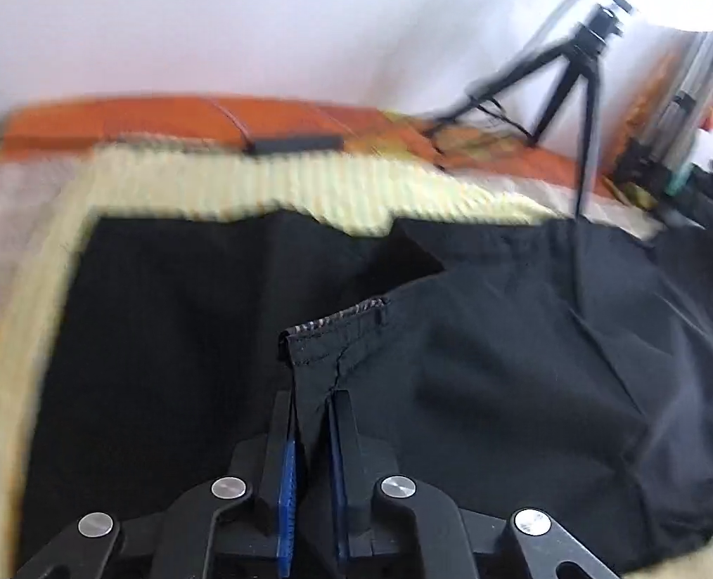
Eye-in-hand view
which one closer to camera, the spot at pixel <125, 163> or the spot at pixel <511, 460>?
spot at pixel <511, 460>
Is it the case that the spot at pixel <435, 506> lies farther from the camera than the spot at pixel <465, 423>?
no
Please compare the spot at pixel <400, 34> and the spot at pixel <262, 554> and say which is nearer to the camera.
spot at pixel <262, 554>
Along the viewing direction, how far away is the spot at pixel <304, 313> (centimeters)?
20.1
